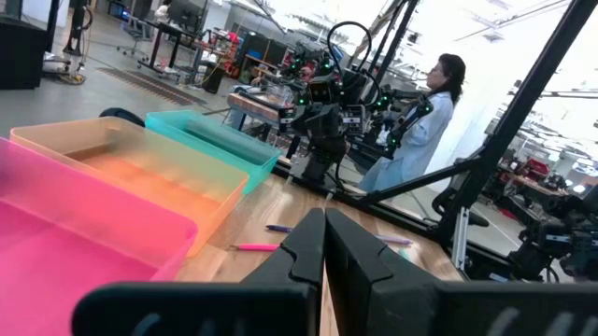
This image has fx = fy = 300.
distance between pixel (x=352, y=279) and the pink bin at pixel (x=84, y=243):
351 millimetres
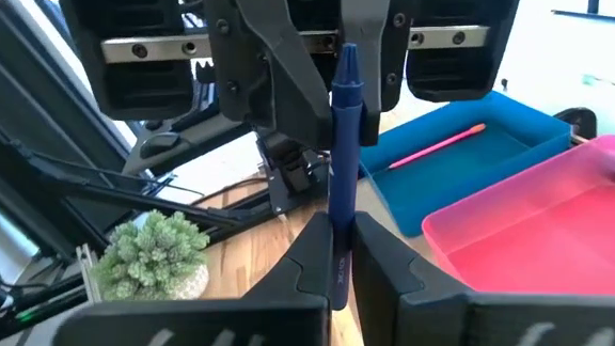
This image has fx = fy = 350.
distance between the dark blue crayon at pixel (x=343, y=136) and the pink pencil at pixel (x=438, y=146):
561 millimetres
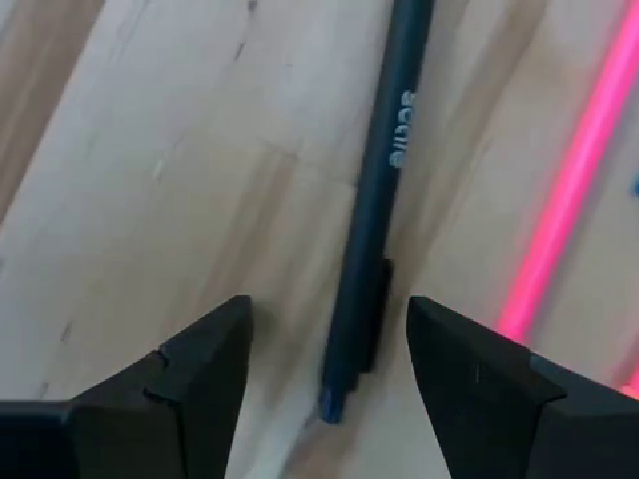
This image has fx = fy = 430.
distance between the black pen at pixel (x=381, y=200) and pixel (x=509, y=258):
41 millimetres
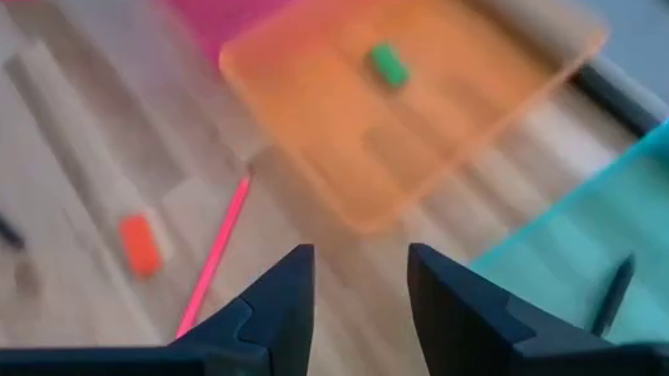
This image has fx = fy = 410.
distance between pixel (x=304, y=314) and the dark pen at pixel (x=614, y=294):
317 millimetres
